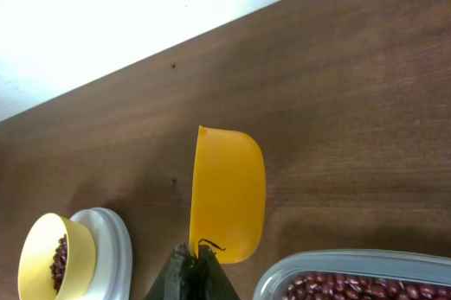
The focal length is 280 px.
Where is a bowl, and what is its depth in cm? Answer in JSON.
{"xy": [39, 298], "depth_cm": 35.7}
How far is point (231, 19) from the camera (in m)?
0.38
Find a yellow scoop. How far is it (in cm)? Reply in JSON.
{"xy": [228, 207], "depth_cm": 10.7}
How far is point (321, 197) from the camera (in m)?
0.25
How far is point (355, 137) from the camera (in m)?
0.25
